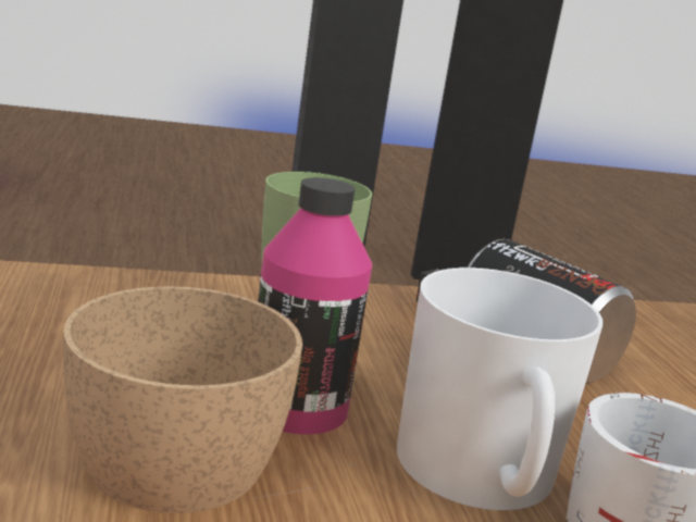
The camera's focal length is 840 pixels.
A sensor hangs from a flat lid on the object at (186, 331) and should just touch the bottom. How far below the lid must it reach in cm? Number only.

7.1

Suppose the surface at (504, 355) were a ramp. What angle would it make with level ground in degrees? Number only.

89

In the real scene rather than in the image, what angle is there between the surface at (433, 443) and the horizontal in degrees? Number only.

88

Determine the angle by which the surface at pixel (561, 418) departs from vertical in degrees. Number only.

2

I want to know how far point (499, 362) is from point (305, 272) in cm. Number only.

11.3

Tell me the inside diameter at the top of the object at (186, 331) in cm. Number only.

10.9

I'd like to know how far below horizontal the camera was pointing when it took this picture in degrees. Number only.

19

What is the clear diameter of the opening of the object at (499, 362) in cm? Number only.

9.3

